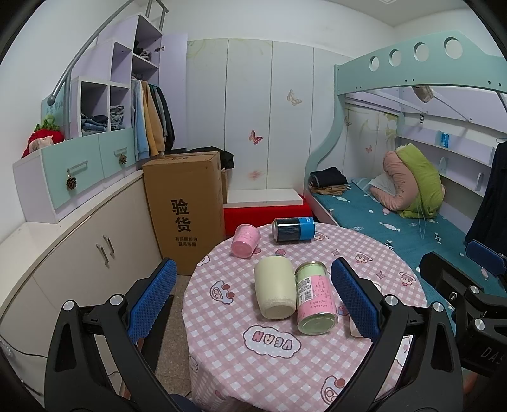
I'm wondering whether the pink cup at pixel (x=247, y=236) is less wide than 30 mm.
nope
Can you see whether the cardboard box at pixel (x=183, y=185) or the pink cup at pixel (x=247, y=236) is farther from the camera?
the cardboard box
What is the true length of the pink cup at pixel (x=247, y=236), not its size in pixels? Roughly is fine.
around 9 cm
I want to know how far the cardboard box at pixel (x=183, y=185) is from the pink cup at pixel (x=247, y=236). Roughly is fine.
around 72 cm
